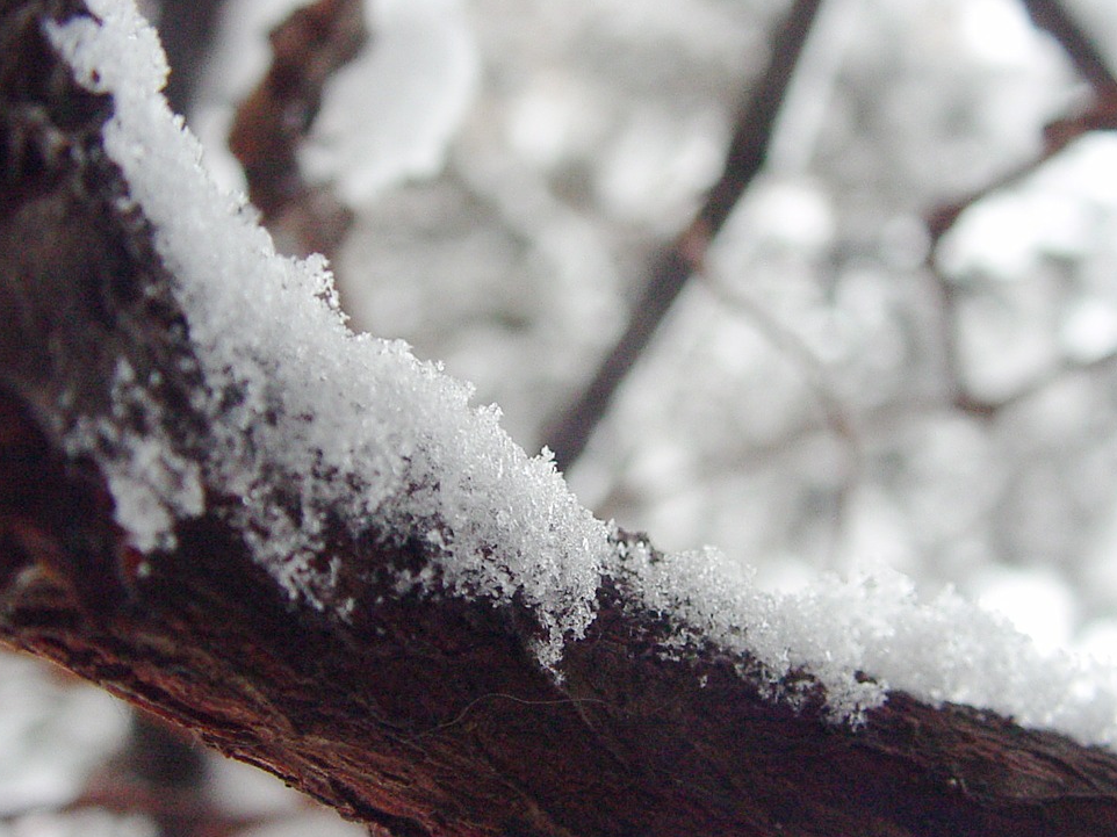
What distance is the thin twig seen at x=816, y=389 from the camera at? 0.178 meters
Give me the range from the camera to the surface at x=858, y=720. 0.080 meters
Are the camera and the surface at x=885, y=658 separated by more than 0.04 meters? yes
